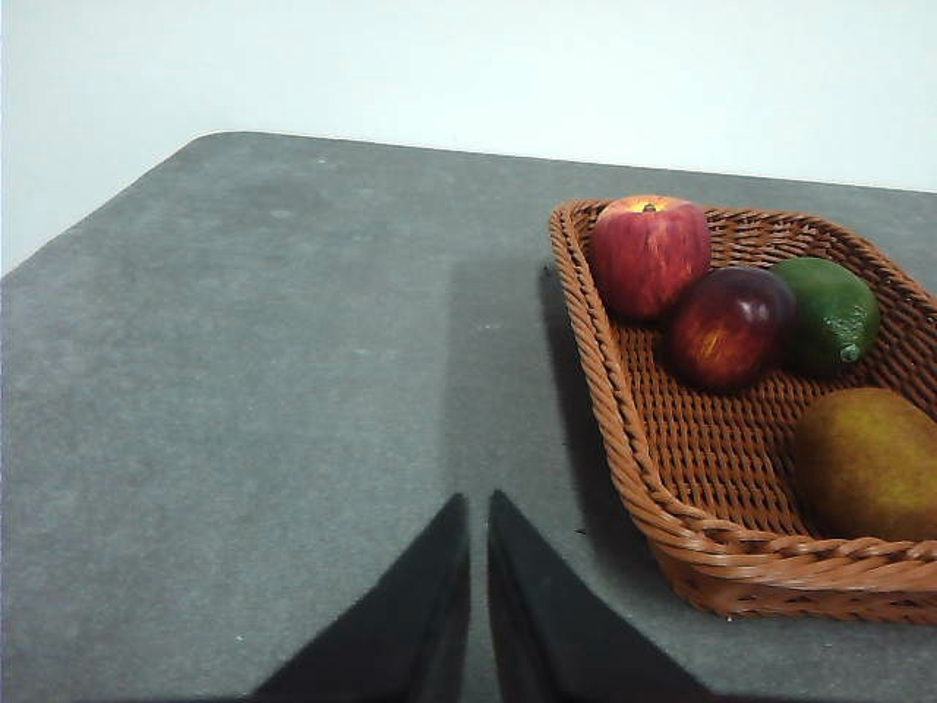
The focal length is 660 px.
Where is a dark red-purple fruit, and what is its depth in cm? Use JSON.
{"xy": [728, 324], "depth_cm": 32.0}
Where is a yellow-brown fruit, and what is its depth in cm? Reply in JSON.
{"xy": [865, 462], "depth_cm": 24.9}
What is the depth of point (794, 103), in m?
0.682
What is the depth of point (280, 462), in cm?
29.0
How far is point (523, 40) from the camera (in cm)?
64.3
